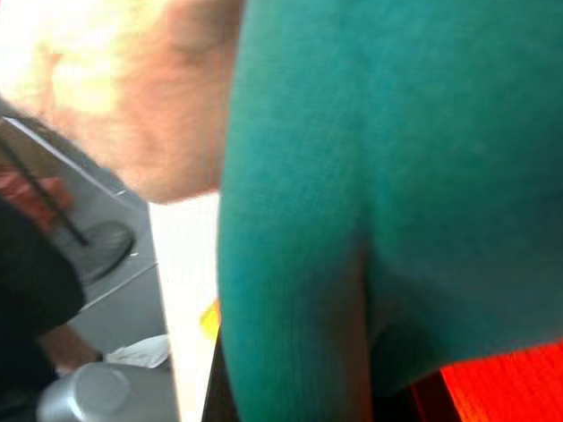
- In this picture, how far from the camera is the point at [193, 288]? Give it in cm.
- The point at [193, 288] sits about 28.4 cm away.
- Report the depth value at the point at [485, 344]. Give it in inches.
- Close to 2.4 in.
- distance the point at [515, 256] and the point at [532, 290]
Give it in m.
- Straight line: 0.008 m.
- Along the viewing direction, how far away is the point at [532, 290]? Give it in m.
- 0.055 m or so.
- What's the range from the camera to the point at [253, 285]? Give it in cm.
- The depth is 5.3 cm.
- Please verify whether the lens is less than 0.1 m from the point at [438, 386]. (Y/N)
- Y
